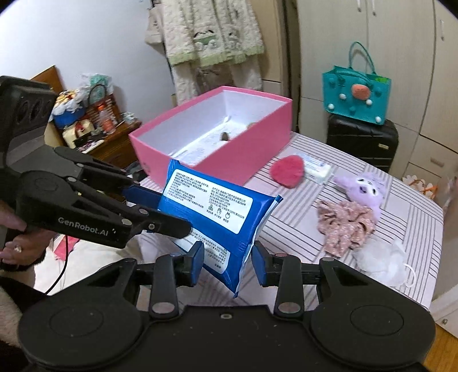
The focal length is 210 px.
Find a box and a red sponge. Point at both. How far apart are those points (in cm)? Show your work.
Box: at (174, 133), depth ≈ 45.5 cm
Red sponge: at (286, 171), depth ≈ 35.5 cm
Gap across the image ≈ 24.2 cm
Depth gap = 45.5 - 35.5 = 10.0 cm
Distance = sqrt(gap across the image^2 + depth gap^2) = sqrt(24.2^2 + 10.0^2) = 26.2 cm
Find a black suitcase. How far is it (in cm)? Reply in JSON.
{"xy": [369, 142], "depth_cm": 74.2}
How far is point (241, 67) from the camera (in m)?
1.101
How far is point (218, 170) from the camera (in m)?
0.312
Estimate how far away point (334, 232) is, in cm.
26.1
